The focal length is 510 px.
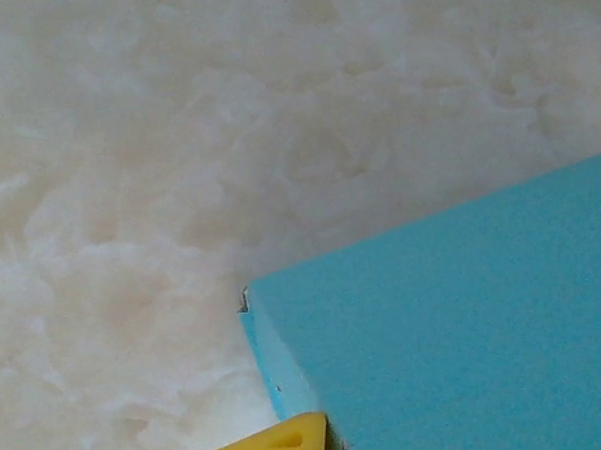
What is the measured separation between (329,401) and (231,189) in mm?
143

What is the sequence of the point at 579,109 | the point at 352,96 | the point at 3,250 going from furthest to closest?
the point at 579,109, the point at 352,96, the point at 3,250

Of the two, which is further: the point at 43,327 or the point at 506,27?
the point at 506,27

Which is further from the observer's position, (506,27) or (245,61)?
(506,27)

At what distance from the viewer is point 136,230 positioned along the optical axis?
21.3 centimetres

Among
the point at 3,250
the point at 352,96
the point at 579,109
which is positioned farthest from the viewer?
the point at 579,109

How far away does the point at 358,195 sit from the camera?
0.758 ft

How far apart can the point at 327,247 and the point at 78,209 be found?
0.339 ft

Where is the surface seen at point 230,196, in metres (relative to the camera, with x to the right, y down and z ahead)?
(-0.029, -0.012, 0.220)

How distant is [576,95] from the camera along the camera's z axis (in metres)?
0.253

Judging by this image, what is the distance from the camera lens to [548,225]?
15.1 cm

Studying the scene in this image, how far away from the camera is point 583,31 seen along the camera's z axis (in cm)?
25.3

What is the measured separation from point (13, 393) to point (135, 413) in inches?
1.84

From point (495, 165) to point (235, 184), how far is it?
12.5cm

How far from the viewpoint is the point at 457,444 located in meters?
0.067

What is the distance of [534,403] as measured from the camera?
70mm

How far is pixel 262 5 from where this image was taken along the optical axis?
0.222 meters

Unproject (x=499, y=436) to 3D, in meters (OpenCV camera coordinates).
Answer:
(0.027, 0.028, 0.065)

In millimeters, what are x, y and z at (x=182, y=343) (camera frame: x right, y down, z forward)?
(-50, 50, 216)

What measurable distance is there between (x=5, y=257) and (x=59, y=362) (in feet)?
0.151

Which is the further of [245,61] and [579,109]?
[579,109]

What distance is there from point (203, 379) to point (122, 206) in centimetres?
7.9

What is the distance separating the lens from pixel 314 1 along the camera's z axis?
227 mm
